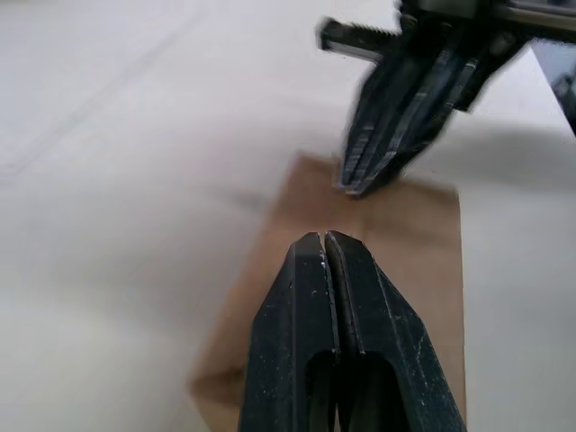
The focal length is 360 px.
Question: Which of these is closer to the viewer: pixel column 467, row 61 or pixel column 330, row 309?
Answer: Pixel column 330, row 309

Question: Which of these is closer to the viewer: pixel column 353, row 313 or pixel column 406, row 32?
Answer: Pixel column 353, row 313

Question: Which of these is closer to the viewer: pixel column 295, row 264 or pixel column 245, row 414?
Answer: Pixel column 245, row 414

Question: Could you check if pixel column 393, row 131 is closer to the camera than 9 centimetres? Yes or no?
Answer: No

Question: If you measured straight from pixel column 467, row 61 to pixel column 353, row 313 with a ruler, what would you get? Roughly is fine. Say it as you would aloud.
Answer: Eleven centimetres

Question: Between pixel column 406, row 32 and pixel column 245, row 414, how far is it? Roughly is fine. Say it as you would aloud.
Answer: Thirteen centimetres

